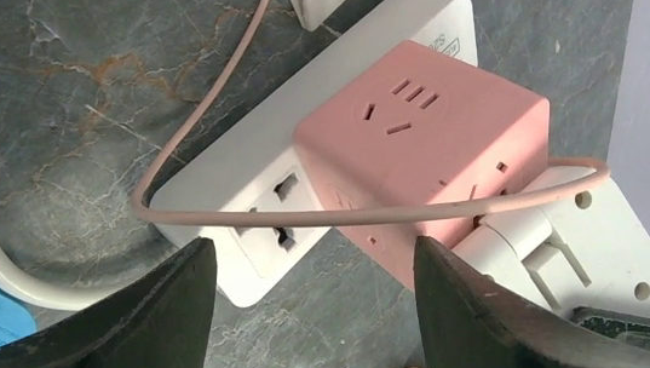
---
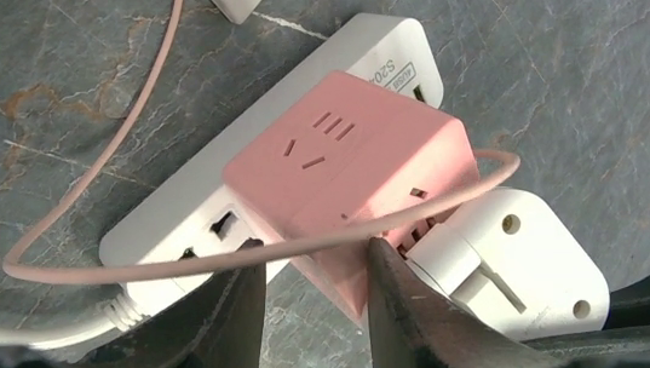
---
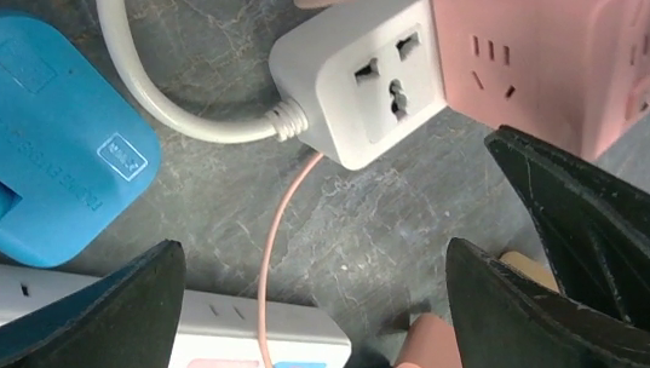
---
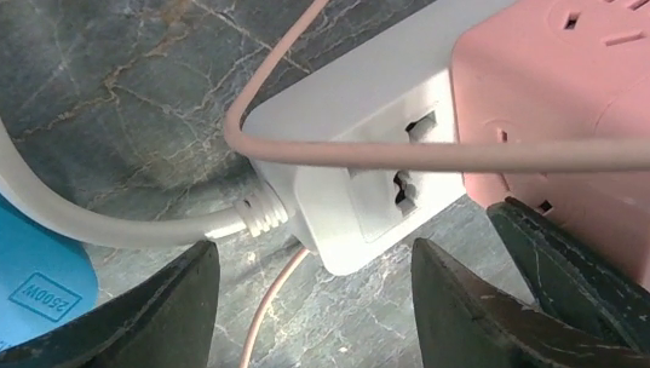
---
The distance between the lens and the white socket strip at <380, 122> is 5.4 inches.
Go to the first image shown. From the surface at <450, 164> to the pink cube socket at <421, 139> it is 0.5 inches.
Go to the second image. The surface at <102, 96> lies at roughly 7.4 inches from the camera.
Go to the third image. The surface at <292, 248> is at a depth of 9.5 inches.
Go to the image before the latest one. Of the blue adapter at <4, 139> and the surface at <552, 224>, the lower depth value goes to the blue adapter at <4, 139>.
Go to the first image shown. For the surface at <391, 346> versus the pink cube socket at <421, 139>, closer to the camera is the pink cube socket at <421, 139>.
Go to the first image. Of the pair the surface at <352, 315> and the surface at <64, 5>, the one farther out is the surface at <352, 315>.
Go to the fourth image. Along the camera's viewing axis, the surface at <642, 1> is 4.9 inches out.
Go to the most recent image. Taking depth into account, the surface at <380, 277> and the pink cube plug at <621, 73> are 5.3 inches apart.
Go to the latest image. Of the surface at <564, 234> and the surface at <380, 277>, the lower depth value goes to the surface at <564, 234>.
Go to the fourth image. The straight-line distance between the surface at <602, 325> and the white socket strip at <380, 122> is 2.7 inches.
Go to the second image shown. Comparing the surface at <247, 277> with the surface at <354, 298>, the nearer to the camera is the surface at <247, 277>.
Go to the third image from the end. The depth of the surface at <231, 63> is 8.4 inches.
